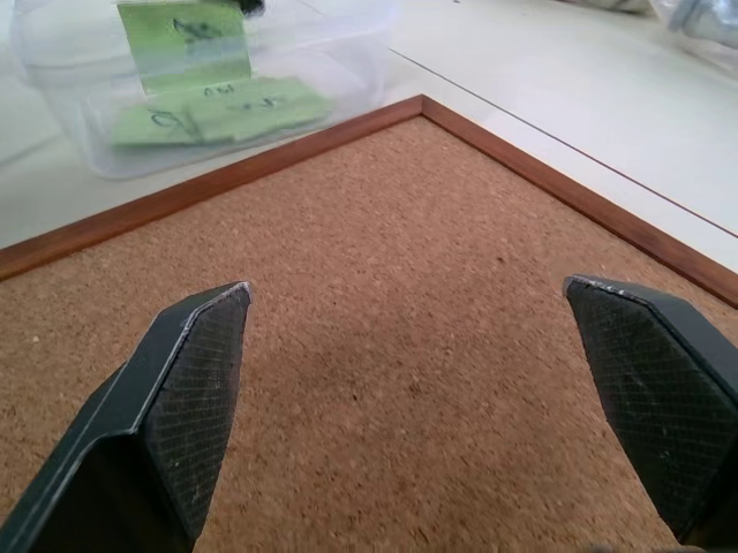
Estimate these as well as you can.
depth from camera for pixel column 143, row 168 247 millimeters
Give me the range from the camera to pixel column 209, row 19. 250 millimeters
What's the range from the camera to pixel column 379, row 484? 133 millimeters
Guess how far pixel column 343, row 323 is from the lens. 173 millimeters
